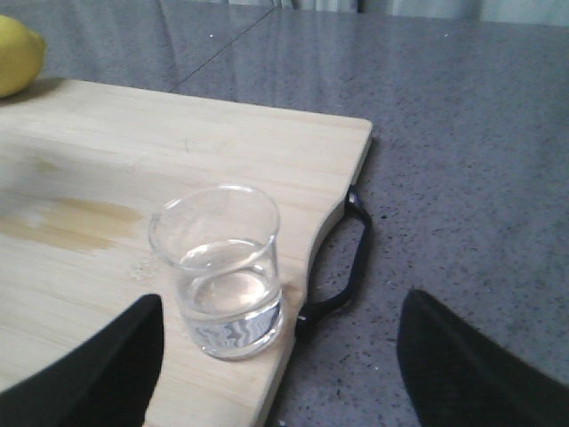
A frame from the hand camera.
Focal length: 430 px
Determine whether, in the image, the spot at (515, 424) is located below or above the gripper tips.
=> The spot at (515, 424) appears below the gripper tips in the image.
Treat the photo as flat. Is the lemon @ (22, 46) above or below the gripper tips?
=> In the photo, the lemon @ (22, 46) is above the gripper tips.
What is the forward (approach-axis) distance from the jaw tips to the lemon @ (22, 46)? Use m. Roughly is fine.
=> I'd say 0.30 m.
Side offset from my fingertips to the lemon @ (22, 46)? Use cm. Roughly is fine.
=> About 22 cm to the left.
